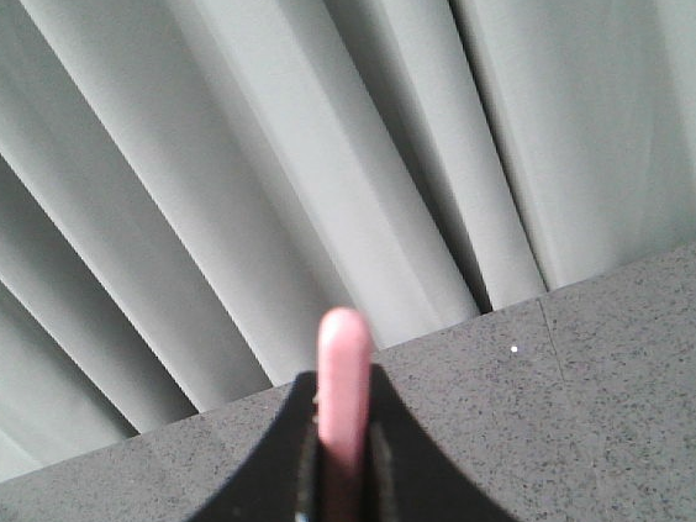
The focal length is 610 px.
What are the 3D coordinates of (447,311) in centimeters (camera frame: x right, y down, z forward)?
(7.6, 3.9, 46.8)

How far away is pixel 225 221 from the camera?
46.3 centimetres

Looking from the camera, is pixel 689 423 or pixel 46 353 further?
pixel 46 353

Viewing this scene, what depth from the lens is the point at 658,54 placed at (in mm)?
408

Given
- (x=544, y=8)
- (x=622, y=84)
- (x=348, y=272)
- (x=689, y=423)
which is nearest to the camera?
(x=689, y=423)

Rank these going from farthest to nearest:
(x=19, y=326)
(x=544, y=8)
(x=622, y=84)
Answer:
(x=19, y=326) → (x=622, y=84) → (x=544, y=8)

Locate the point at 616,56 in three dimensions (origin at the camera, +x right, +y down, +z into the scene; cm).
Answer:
(17.4, -13.3, 39.7)

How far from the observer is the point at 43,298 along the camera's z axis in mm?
504

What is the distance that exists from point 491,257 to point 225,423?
10.05 inches

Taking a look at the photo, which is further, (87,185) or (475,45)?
(87,185)

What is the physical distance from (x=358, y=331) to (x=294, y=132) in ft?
1.155

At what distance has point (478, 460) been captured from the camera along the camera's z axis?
0.348 m

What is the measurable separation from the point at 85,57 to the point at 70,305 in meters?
0.219

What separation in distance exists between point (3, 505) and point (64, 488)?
0.266ft

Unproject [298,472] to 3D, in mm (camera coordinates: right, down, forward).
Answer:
(-6, 27, 78)

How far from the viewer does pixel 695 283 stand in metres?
0.385

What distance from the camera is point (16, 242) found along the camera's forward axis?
48.9 centimetres

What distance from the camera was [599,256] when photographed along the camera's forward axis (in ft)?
1.439

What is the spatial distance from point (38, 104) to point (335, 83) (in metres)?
0.224

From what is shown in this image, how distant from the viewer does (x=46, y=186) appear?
45.7cm

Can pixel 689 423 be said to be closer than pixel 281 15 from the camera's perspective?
Yes

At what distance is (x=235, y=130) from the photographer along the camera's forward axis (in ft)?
1.504

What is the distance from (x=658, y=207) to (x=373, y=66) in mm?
228
